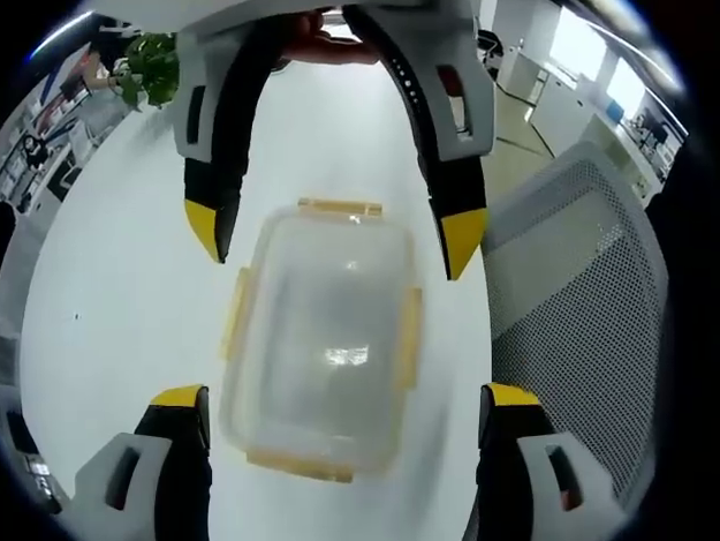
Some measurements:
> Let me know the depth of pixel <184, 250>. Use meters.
0.239 m
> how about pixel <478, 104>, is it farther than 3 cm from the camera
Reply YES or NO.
YES
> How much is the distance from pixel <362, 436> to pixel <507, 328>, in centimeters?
18.7 cm
